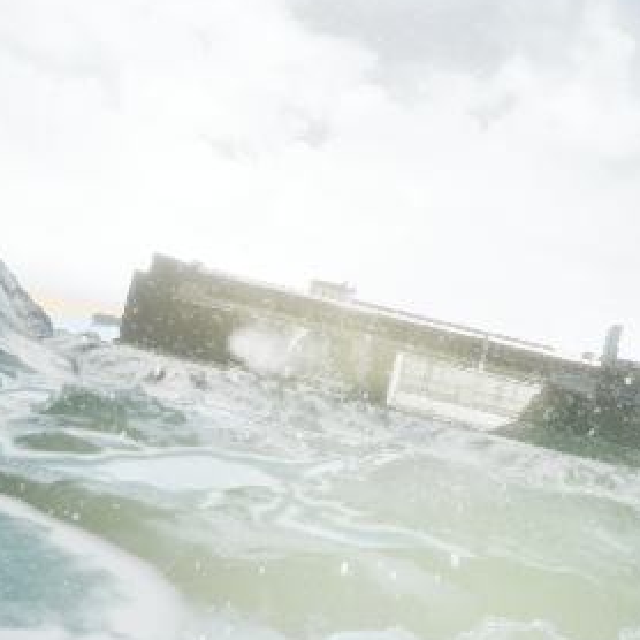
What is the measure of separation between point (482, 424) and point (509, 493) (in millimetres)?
15805

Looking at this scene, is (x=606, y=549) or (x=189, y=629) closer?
(x=189, y=629)

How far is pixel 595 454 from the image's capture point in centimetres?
3388

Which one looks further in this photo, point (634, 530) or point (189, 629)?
point (634, 530)

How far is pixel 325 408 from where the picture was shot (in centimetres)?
3247

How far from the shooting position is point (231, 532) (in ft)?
45.3

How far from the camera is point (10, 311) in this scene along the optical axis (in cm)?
3402

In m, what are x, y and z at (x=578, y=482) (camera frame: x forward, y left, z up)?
(29.44, -10.98, -6.97)

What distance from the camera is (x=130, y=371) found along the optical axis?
3185 centimetres

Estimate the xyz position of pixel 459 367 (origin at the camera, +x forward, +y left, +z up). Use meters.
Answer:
(35.34, -6.92, -2.53)

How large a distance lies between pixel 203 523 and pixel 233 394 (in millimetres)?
18234

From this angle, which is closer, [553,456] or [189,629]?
[189,629]

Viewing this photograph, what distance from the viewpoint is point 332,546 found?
47.2 ft

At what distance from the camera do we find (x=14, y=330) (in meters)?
32.8

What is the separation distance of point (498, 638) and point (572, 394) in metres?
26.2

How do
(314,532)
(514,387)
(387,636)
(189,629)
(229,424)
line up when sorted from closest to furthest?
1. (387,636)
2. (189,629)
3. (314,532)
4. (229,424)
5. (514,387)

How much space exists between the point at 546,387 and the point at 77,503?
84.2 feet

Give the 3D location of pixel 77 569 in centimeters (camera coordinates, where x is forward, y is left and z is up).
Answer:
(1191, 385, -411)

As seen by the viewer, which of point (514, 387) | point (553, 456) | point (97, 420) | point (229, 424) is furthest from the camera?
point (514, 387)

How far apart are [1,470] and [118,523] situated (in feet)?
10.7

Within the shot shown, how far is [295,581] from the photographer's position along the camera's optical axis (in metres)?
11.3

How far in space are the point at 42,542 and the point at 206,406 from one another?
60.2ft

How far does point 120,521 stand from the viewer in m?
13.6
